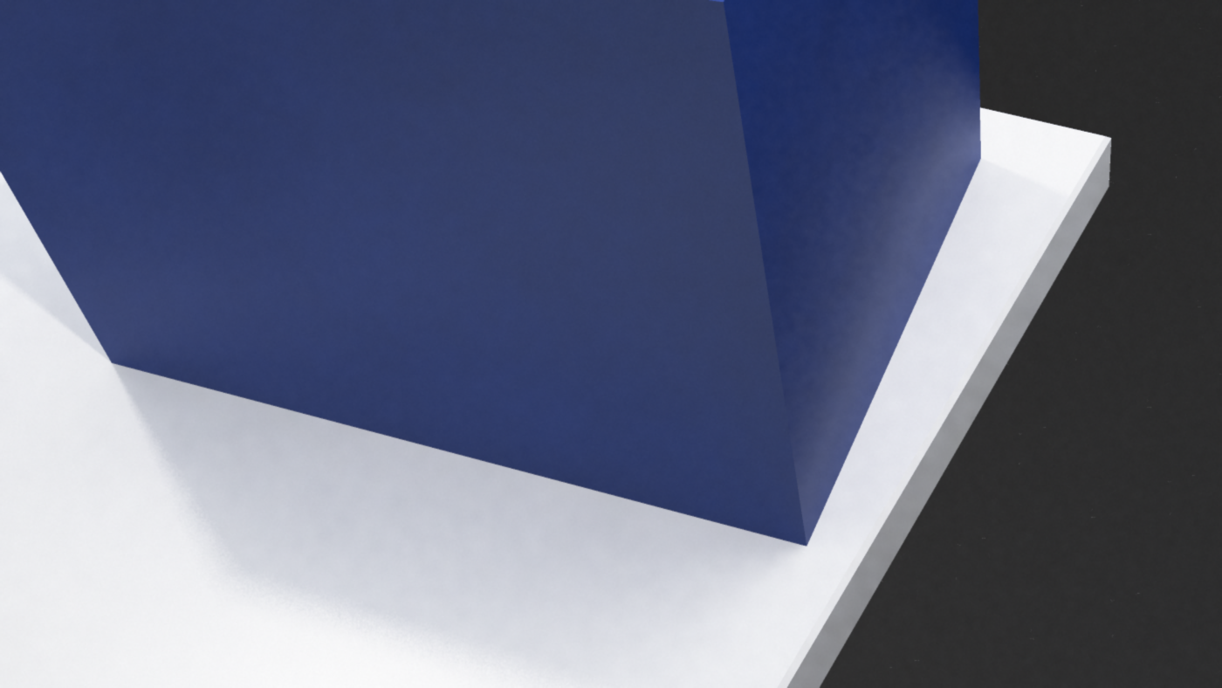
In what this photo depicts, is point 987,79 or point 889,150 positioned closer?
point 889,150

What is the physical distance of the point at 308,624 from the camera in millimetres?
569

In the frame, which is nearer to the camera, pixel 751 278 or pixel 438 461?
pixel 751 278

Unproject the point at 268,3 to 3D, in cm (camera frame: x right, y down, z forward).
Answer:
(-9.6, -9.6, 47.0)

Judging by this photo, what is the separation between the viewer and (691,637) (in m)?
0.539

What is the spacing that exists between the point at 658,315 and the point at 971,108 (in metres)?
0.203

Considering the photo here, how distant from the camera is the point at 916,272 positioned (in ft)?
2.013

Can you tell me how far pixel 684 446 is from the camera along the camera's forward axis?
543 millimetres

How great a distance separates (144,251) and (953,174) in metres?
0.301

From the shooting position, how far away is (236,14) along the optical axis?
480 mm

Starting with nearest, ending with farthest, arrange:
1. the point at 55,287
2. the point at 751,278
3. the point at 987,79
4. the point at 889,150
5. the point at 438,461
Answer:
the point at 751,278 < the point at 889,150 < the point at 438,461 < the point at 55,287 < the point at 987,79

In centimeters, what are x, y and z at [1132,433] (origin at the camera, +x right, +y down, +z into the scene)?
(52.2, 9.0, 166.9)

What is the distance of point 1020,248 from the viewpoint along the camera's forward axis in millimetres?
631

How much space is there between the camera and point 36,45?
53.5 centimetres

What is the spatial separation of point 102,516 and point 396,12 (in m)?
0.264

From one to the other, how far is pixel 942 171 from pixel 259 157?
250 millimetres

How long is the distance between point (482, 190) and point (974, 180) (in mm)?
250

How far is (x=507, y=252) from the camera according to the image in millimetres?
507

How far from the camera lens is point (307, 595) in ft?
1.896

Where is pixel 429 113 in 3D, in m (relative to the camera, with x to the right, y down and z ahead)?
(-0.052, -0.065, 0.475)

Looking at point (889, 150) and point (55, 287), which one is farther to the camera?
point (55, 287)

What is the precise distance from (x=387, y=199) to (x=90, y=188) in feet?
0.439

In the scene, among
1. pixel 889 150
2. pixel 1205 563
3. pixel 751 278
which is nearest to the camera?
pixel 751 278
